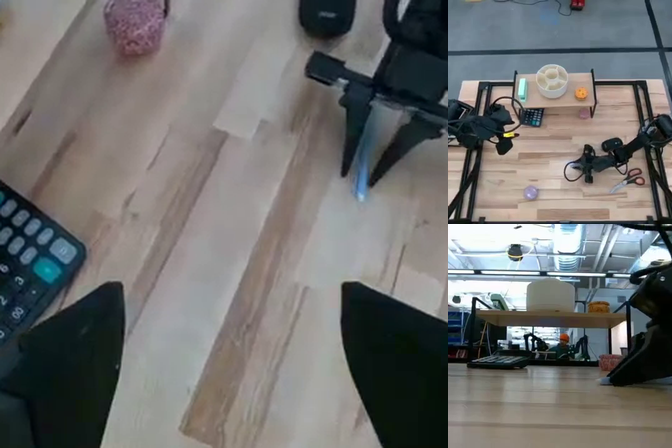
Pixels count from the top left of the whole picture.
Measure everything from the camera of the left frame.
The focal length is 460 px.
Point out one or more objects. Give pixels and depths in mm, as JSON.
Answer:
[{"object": "calculator", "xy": [2, 264], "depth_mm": 397}]

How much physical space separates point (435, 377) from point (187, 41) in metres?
0.510

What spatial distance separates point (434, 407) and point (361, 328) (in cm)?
2.4

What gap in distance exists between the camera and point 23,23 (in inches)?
12.15

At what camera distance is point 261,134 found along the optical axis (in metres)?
0.490

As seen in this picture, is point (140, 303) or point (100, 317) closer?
point (100, 317)

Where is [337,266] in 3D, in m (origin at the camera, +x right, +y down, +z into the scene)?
(0.107, 0.040, 0.447)

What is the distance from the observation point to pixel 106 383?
3.50 inches

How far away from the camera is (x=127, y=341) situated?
39.6 centimetres

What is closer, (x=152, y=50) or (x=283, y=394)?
(x=283, y=394)

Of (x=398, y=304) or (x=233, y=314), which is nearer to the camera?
(x=398, y=304)

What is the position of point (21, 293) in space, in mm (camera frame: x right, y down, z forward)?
(-177, 61, 392)

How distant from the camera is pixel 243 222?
451 millimetres

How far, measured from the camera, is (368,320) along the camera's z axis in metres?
0.093

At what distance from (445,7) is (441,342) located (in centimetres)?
41.5

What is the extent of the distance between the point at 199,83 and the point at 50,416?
47.6 centimetres

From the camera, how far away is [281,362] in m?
0.406

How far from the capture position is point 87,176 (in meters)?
0.447
